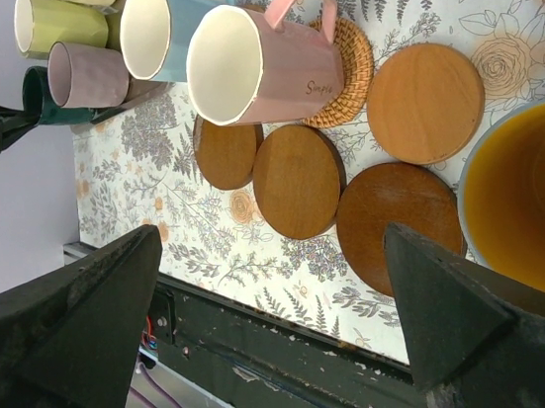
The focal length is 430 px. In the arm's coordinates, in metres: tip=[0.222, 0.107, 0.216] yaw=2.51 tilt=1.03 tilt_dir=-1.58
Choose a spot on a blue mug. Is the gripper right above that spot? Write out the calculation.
Blue mug: pixel (163, 12)
Spot straight below the gripper: (484, 177)
Error right in the image ≈ -0.225 m
Error up in the image ≈ 0.134 m
Image right, in the arm's axes = (cos(yaw), sin(yaw)) = (cos(2.51), sin(2.51)) = (-0.807, 0.590)
Image up, in the arm's axes = (-sin(yaw), cos(yaw)) = (-0.590, -0.807)
Move = error right × image right + error up × image up = -0.225 × (-0.807, 0.590) + 0.134 × (-0.590, -0.807) = (0.103, -0.241) m
Target = tip + move = (0.222, 0.107) + (0.103, -0.241) = (0.325, -0.134) m
Distance to move = √(0.103² + (-0.241)²) = 0.262 m
Lined up (within 0.02 m)? 0.262 ≥ 0.02, so no
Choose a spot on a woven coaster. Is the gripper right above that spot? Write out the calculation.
Woven coaster: pixel (341, 111)
Spot straight below the gripper: (484, 177)
Error right in the image ≈ -0.117 m
Error up in the image ≈ 0.050 m
Image right, in the arm's axes = (cos(yaw), sin(yaw)) = (cos(2.51), sin(2.51)) = (-0.807, 0.590)
Image up, in the arm's axes = (-sin(yaw), cos(yaw)) = (-0.590, -0.807)
Move = error right × image right + error up × image up = -0.117 × (-0.807, 0.590) + 0.050 × (-0.590, -0.807) = (0.065, -0.109) m
Target = tip + move = (0.222, 0.107) + (0.065, -0.109) = (0.287, -0.002) m
Distance to move = √(0.065² + (-0.109)²) = 0.127 m
Lined up (within 0.02 m)? 0.127 ≥ 0.02, so no
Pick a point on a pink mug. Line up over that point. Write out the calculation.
Pink mug: pixel (262, 62)
Spot straight below the gripper: (484, 177)
Error right in the image ≈ -0.097 m
Error up in the image ≈ 0.077 m
Image right, in the arm's axes = (cos(yaw), sin(yaw)) = (cos(2.51), sin(2.51)) = (-0.807, 0.590)
Image up, in the arm's axes = (-sin(yaw), cos(yaw)) = (-0.590, -0.807)
Move = error right × image right + error up × image up = -0.097 × (-0.807, 0.590) + 0.077 × (-0.590, -0.807) = (0.033, -0.119) m
Target = tip + move = (0.222, 0.107) + (0.033, -0.119) = (0.255, -0.012) m
Distance to move = √(0.033² + (-0.119)²) = 0.123 m
Lined up to begin with (within 0.02 m)? 0.123 ≥ 0.02, so no
